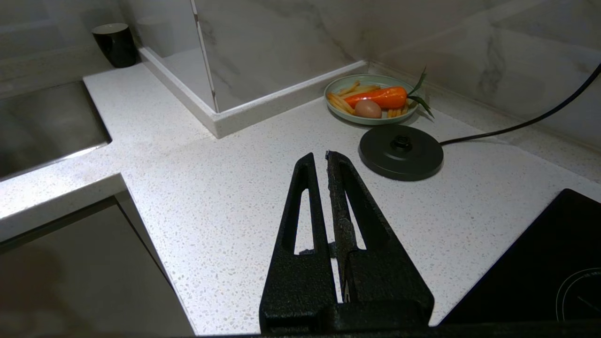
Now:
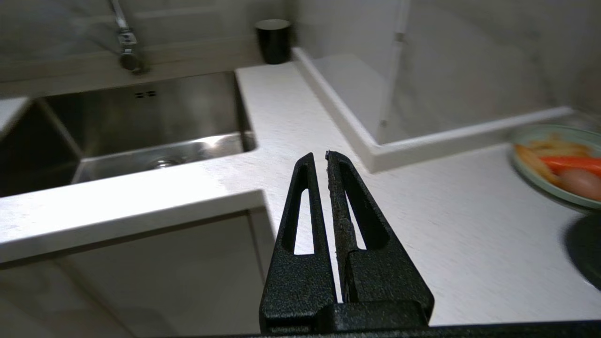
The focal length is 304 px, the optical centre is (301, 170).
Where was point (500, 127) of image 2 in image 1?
[315, 83]
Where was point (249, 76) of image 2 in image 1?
[98, 82]
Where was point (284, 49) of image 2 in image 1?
[131, 52]
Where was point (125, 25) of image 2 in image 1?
out of view
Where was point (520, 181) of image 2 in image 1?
[333, 118]
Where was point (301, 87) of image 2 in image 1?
[153, 82]
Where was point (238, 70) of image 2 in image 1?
[86, 78]
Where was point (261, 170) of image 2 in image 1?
[117, 158]
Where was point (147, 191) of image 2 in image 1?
out of view
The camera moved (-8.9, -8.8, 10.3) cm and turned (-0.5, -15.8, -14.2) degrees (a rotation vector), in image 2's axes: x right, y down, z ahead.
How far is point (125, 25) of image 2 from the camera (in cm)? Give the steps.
In image 1: out of view, so can't triangulate
Depth by eye ≈ 73.0 cm
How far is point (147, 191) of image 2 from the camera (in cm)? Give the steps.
In image 1: out of view, so can't triangulate
Depth by eye ≈ 47.3 cm
